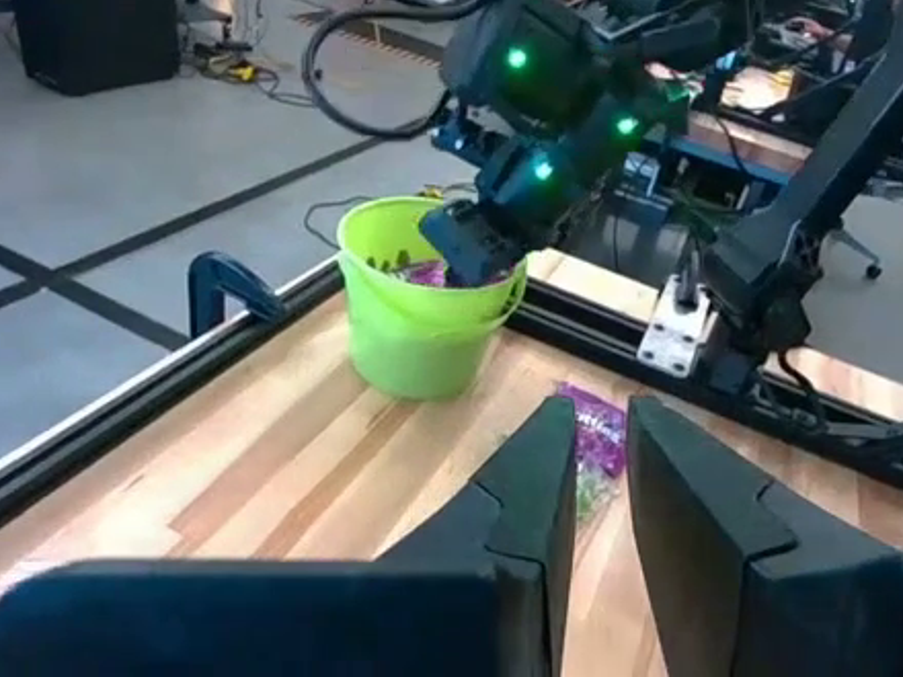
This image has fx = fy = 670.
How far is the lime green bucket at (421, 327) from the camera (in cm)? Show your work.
Physical size: about 12.4 cm
Edges: (342, 256), (487, 341)
Apparent size = sqrt((487 - 342)^2 + (341 - 256)^2) = 168 px
Depth = focal length * physical size / apparent size = 670 * 12.4 / 168 = 49.5 cm
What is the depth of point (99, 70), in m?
3.041
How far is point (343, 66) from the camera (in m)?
4.192
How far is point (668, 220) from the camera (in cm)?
270.0
